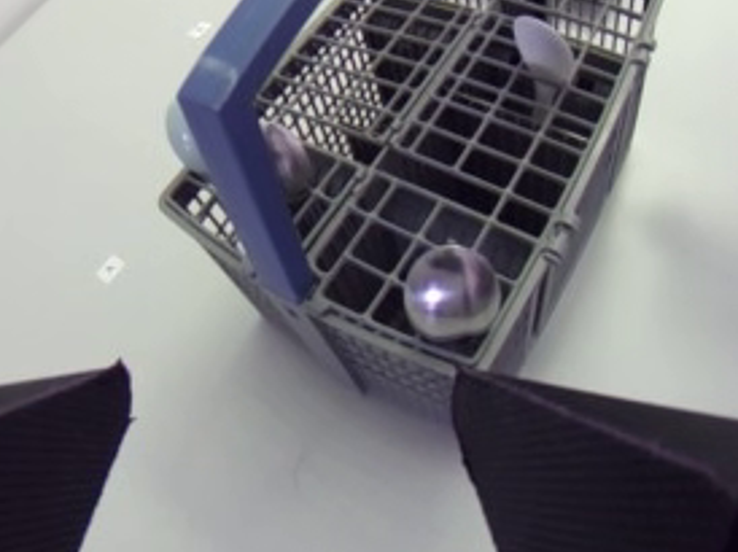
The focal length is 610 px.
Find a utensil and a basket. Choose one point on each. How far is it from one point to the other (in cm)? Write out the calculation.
Utensil: at (451, 294), depth ≈ 17.5 cm
Basket: at (459, 162), depth ≈ 21.8 cm
Gap across the image ≈ 4.5 cm
Depth gap = 21.8 − 17.5 = 4.3 cm
Straight-line distance = √(gap across the image² + depth gap²) = √(4.5² + 4.3²) = 6.2 cm
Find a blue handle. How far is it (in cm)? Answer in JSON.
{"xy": [265, 22], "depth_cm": 14.6}
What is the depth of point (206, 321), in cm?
35.4
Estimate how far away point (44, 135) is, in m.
0.50
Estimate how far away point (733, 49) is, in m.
0.35
